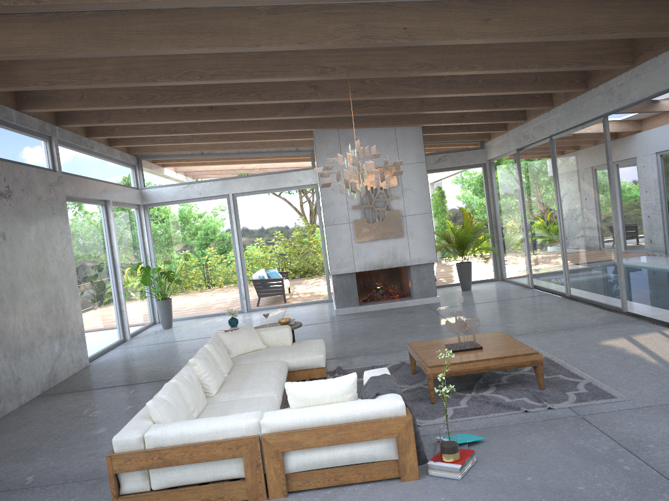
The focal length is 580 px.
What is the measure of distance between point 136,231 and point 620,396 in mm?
10408

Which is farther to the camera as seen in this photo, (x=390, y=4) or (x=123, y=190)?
(x=123, y=190)

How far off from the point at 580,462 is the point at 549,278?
7.35 m

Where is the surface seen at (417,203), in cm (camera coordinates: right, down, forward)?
(157, -88, 1095)

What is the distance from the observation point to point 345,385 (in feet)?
12.8

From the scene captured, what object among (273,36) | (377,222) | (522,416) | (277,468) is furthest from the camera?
(377,222)

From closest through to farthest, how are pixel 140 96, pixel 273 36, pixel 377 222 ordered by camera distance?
pixel 273 36 < pixel 140 96 < pixel 377 222

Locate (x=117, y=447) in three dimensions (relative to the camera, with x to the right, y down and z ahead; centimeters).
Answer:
(-139, 126, 370)

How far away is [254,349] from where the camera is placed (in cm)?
693

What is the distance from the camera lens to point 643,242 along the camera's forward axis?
1500cm

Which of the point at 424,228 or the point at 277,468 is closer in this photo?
the point at 277,468

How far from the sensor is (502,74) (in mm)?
7944

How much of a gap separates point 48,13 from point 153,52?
40.5 inches

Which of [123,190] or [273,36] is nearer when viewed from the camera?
[273,36]

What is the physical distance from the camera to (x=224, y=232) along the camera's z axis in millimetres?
13011

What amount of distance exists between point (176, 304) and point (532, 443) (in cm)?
1025

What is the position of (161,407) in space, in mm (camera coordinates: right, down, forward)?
(-1186, 1074, 3962)

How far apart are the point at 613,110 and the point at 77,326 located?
8194 millimetres

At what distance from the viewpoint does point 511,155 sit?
11.6m

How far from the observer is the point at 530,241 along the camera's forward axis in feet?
37.2

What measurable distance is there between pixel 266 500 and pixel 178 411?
909mm

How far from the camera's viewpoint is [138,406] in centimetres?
629

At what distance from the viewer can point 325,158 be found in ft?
35.7
